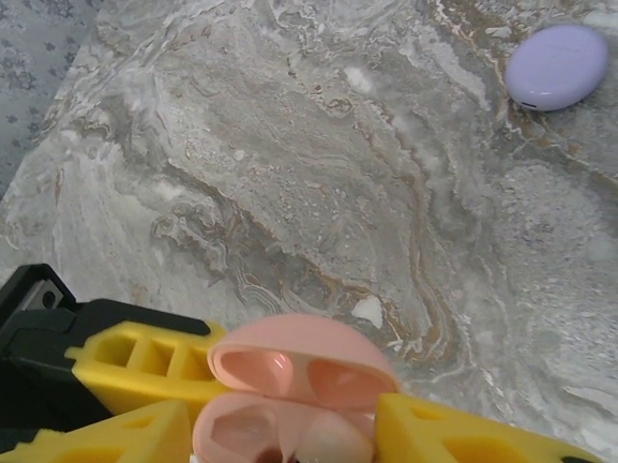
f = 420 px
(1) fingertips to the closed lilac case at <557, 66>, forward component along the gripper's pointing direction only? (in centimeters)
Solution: 19 cm.
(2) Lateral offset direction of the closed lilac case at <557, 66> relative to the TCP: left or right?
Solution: Right.
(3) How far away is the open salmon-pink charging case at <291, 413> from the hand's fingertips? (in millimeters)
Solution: 9 mm.
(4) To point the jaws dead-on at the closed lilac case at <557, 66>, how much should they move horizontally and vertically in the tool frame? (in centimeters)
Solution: 16 cm to the right; 7 cm up.
